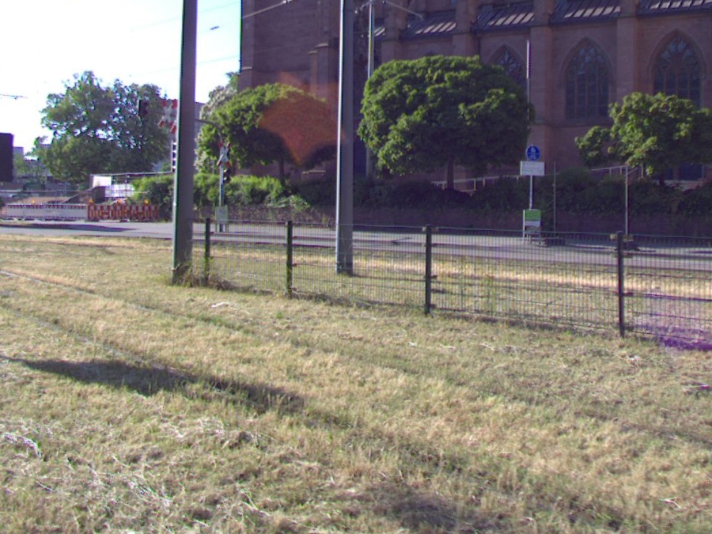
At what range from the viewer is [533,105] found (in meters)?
36.1

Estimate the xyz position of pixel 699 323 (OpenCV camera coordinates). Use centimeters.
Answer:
(410, 64, 935)

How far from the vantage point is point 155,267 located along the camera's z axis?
643 inches

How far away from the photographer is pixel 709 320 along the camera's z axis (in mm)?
9910

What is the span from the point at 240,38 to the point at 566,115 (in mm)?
30240

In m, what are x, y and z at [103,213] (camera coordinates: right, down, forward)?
(-16.08, -3.38, 50.93)

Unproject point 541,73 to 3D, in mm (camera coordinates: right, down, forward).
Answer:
(10796, -10863, 44583)

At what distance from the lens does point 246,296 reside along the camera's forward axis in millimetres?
11651

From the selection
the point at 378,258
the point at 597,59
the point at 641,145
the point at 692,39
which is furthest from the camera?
the point at 597,59

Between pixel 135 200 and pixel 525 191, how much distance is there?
29.3m

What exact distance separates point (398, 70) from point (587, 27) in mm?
14674

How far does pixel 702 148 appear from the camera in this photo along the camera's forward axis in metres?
27.9

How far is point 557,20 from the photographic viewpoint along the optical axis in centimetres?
4489

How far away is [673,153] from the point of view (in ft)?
91.6

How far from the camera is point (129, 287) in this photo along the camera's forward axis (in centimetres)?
1295

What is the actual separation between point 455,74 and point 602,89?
13733 millimetres

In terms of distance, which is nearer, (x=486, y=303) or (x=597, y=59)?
(x=486, y=303)

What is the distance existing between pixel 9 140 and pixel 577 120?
35.6 meters

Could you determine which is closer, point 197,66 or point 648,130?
point 197,66

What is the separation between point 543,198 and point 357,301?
23.0 metres

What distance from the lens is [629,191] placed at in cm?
3028

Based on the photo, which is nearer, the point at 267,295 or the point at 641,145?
the point at 267,295

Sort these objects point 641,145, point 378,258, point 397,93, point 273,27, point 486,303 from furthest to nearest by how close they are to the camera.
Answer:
point 273,27, point 397,93, point 641,145, point 378,258, point 486,303
